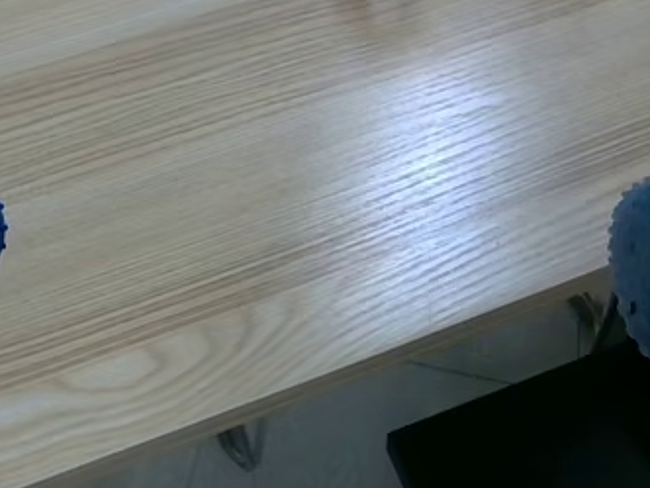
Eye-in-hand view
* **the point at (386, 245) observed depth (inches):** 12.2
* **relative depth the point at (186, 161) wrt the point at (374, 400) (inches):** -26.4
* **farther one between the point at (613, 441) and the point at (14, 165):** point at (613, 441)
